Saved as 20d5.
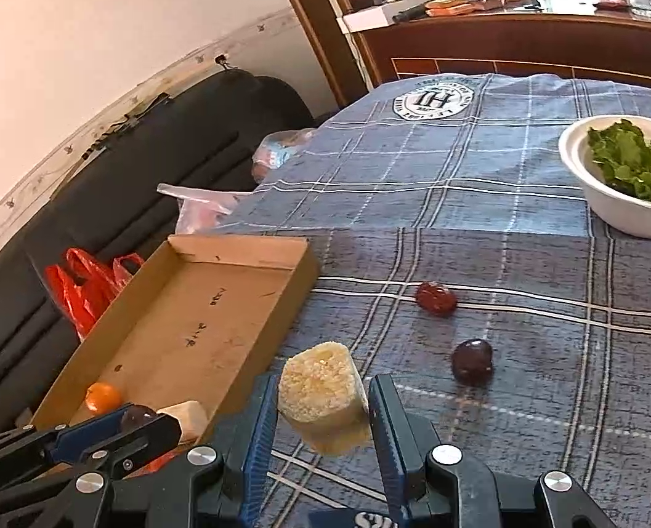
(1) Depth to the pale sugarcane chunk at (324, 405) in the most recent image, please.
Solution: 4.4in
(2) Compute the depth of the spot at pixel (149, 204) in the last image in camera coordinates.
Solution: 42.4in
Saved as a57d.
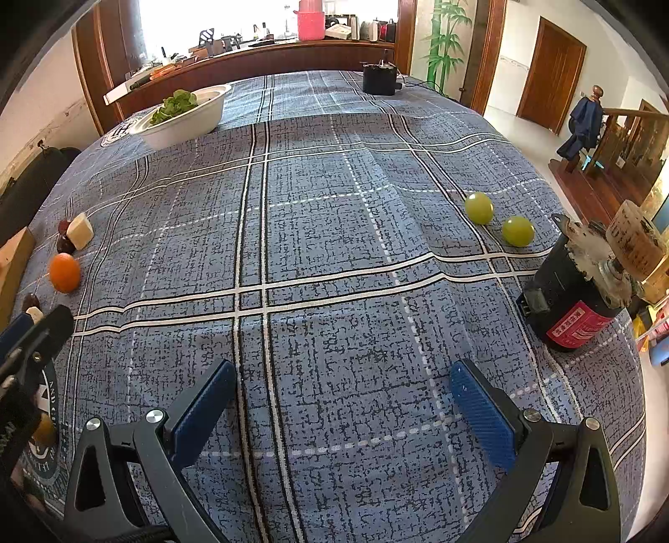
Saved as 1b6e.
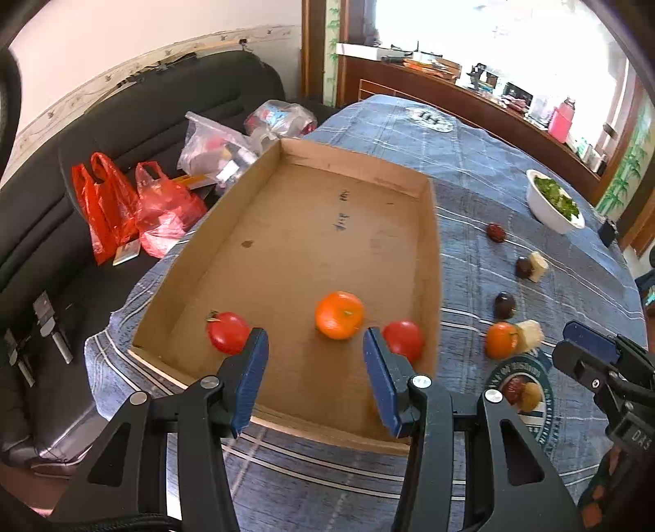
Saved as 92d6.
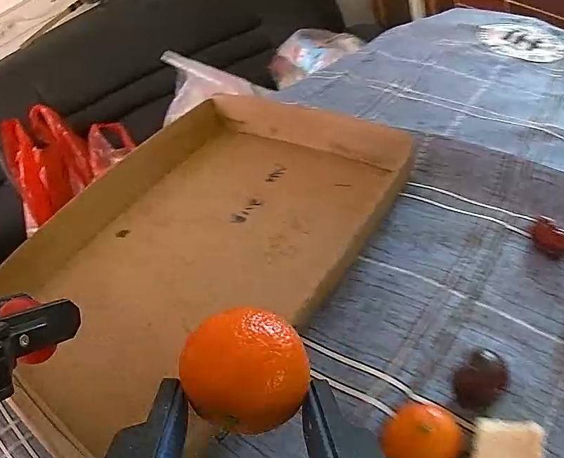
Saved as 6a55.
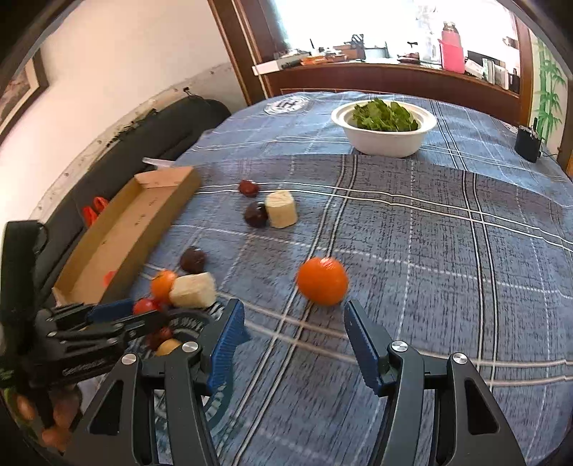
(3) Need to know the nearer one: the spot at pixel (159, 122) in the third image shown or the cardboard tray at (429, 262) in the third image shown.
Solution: the cardboard tray at (429, 262) in the third image shown
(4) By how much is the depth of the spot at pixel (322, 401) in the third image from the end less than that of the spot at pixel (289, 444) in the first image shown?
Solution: 2.4in
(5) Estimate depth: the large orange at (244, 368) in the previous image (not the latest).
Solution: 4.0in
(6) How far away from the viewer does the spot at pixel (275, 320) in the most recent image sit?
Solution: 6.4in
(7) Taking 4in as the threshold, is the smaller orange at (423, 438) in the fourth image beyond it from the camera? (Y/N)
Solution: Y
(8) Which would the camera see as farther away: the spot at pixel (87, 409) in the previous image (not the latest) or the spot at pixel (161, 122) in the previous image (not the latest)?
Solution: the spot at pixel (161, 122) in the previous image (not the latest)
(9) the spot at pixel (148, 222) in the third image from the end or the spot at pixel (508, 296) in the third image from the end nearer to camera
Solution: the spot at pixel (508, 296) in the third image from the end
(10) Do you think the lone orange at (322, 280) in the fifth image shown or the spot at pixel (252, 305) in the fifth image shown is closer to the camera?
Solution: the lone orange at (322, 280) in the fifth image shown
